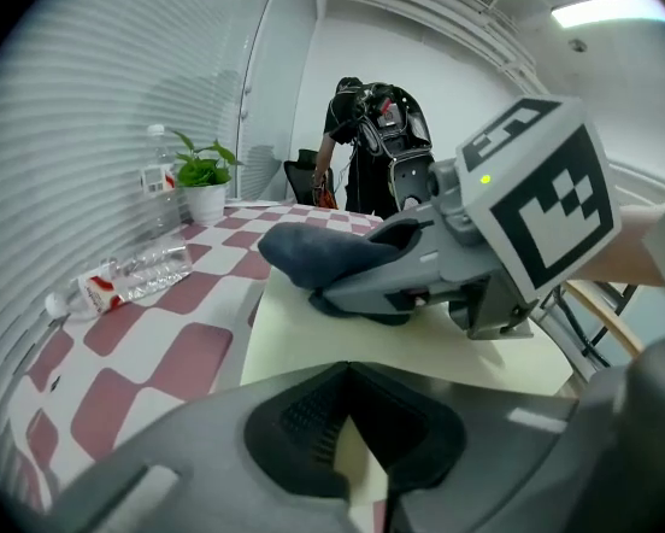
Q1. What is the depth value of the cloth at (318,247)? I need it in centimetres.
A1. 13.1 centimetres.

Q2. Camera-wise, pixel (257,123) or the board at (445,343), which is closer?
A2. The board at (445,343).

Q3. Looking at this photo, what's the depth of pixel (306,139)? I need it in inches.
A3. 62.0 inches.

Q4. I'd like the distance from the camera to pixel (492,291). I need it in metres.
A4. 0.066 metres.

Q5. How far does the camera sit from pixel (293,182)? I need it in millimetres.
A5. 1461 millimetres.

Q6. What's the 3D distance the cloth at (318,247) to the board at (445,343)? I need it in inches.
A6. 5.1 inches.

